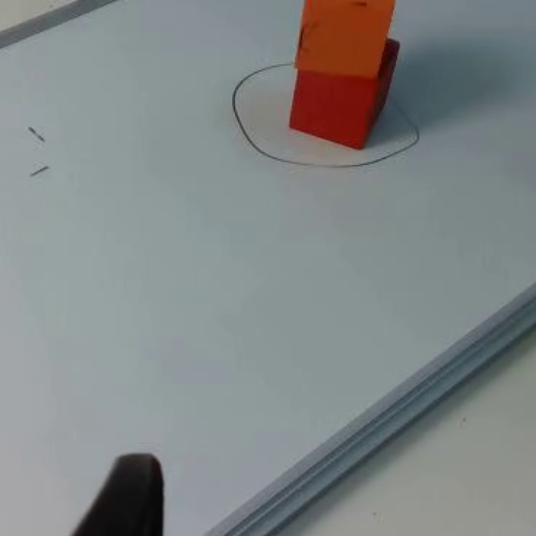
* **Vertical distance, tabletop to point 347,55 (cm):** 7
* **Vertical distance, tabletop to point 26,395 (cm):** 0
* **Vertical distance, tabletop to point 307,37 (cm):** 8
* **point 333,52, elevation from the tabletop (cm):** 8
